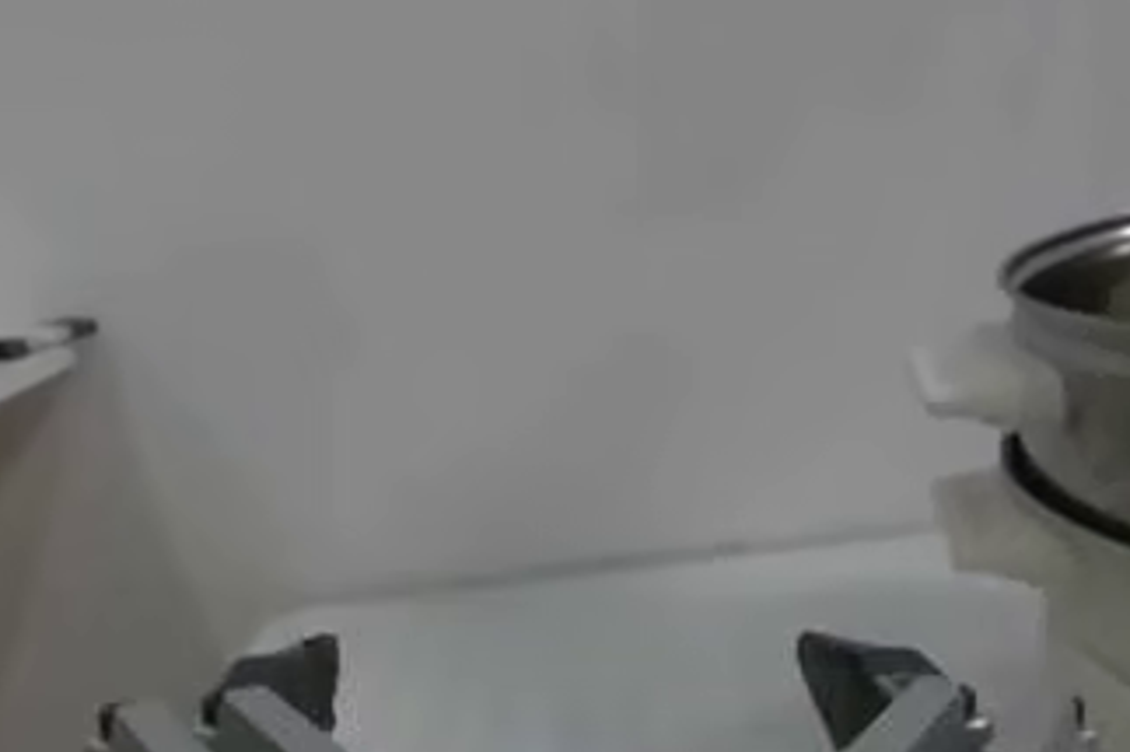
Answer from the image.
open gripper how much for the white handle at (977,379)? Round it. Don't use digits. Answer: five centimetres
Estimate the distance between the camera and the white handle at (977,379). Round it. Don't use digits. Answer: forty centimetres
